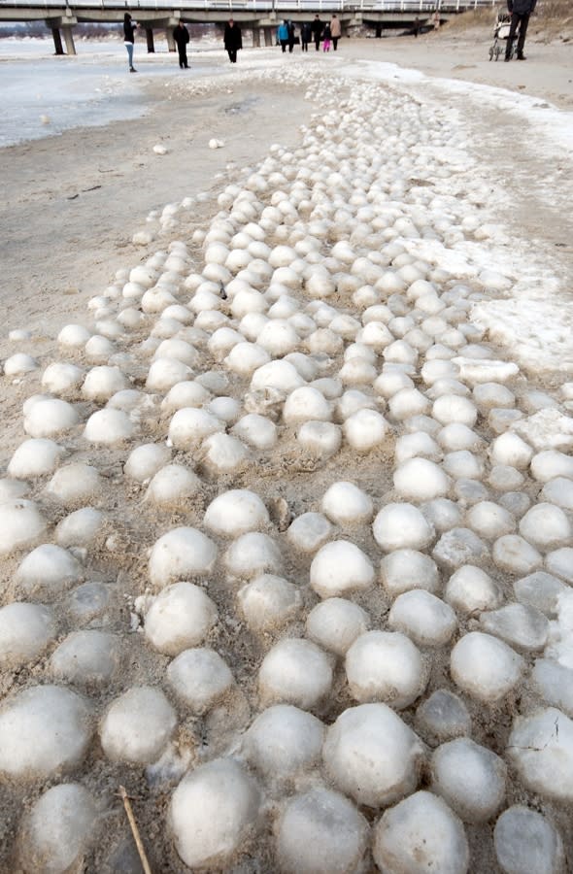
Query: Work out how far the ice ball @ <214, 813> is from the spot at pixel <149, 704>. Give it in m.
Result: ~0.25 m
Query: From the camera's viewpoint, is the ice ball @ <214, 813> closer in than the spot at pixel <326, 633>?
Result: yes
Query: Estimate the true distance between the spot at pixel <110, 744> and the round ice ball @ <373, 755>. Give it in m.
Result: Just about 0.48 m.
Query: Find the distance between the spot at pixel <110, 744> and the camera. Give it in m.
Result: Close to 1.58 m.
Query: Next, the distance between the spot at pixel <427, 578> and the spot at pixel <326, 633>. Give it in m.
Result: Estimated: 0.28 m.
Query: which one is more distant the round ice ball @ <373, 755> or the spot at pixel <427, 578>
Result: That would be the spot at pixel <427, 578>.
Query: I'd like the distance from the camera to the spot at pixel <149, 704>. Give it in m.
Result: 1.62 m, roughly.
